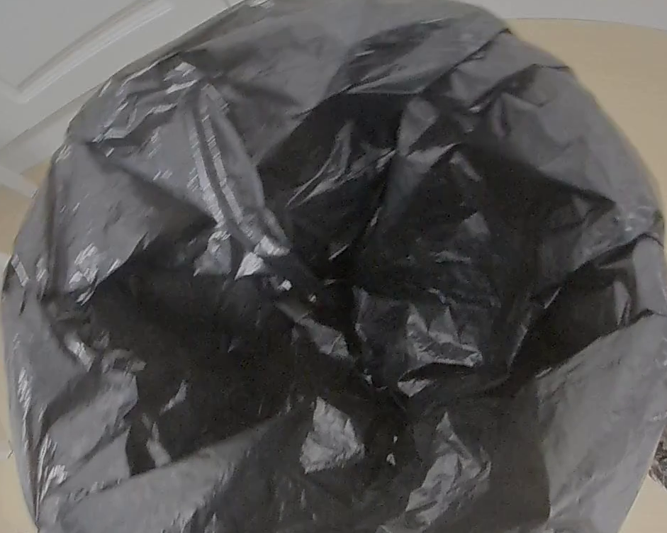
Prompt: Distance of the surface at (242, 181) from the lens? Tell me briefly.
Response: The surface at (242, 181) is at a depth of 0.142 m.

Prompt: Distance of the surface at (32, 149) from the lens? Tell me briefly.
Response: The surface at (32, 149) is at a depth of 0.534 m.

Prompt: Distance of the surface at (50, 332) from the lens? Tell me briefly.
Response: The surface at (50, 332) is at a depth of 0.111 m.

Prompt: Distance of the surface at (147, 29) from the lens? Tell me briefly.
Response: The surface at (147, 29) is at a depth of 0.380 m.

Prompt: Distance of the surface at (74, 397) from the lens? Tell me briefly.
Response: The surface at (74, 397) is at a depth of 0.106 m.

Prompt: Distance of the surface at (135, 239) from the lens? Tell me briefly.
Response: The surface at (135, 239) is at a depth of 0.137 m.

